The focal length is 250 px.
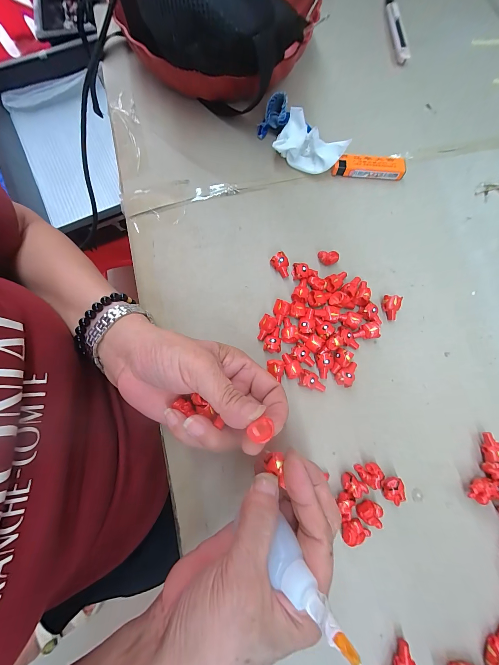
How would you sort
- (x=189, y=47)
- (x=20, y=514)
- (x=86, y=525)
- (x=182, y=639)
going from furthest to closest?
(x=189, y=47) → (x=86, y=525) → (x=20, y=514) → (x=182, y=639)

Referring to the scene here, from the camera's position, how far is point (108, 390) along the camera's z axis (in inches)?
9.67

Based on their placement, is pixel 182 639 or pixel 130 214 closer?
pixel 182 639

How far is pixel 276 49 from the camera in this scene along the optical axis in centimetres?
25.5

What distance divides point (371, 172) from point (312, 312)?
186 millimetres

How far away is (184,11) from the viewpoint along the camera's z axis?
0.21 m

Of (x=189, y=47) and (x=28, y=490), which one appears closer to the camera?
(x=28, y=490)

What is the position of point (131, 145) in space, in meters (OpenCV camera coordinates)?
(-0.141, -0.223, 0.303)

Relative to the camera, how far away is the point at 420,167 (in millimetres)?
299

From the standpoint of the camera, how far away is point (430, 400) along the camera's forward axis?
0.25 m

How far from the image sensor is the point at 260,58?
0.816 feet

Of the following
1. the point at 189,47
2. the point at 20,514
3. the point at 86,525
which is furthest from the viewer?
the point at 189,47

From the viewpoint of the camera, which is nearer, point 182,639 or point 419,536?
point 182,639

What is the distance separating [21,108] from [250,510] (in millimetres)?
910

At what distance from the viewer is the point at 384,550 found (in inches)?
8.63

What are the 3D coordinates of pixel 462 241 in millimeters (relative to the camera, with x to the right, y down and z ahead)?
(244, -105, 290)

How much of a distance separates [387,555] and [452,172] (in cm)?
41.3

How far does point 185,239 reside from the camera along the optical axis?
27.9 cm

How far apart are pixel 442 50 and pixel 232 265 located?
0.43 metres

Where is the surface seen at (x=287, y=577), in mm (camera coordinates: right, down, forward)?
(20, 131, 135)

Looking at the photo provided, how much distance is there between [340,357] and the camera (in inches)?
9.53

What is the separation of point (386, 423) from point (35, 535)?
0.28 meters

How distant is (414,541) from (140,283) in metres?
0.35
